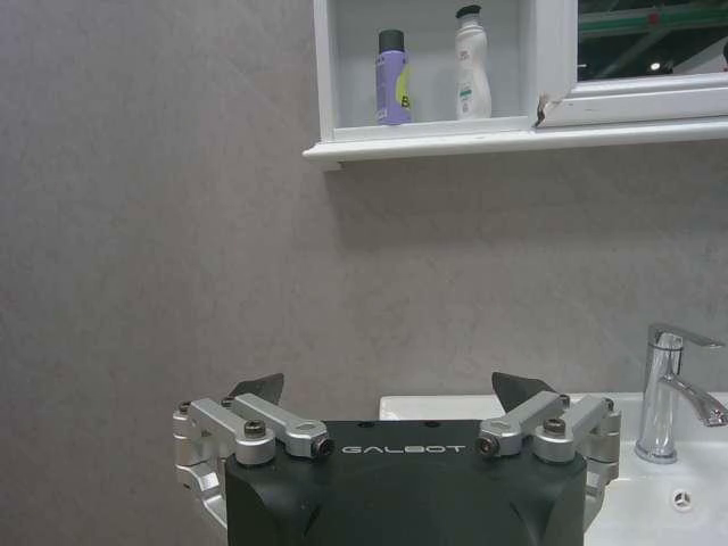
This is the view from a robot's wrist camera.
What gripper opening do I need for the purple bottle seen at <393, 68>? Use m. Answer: 0.042 m
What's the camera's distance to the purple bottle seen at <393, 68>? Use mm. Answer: 571 mm
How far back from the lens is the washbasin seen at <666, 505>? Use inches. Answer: 22.0 in
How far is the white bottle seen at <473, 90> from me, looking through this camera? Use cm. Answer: 56.8 cm
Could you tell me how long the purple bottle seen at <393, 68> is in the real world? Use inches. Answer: 4.8 in
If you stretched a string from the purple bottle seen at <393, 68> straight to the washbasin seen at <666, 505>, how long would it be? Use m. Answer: 0.659 m
